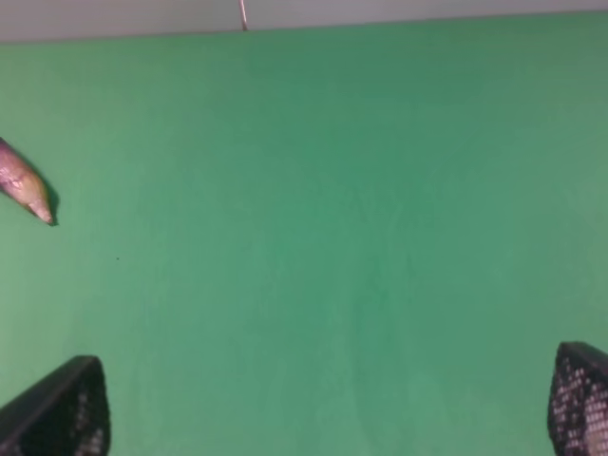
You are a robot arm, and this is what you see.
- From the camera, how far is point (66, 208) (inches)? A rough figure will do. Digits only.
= 19
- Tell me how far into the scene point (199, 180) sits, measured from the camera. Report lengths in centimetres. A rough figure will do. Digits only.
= 50
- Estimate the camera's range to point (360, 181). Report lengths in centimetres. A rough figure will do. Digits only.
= 48
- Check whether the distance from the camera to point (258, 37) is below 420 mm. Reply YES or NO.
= NO
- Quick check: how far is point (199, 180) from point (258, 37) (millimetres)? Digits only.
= 224
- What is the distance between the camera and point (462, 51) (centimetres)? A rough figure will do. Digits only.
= 59
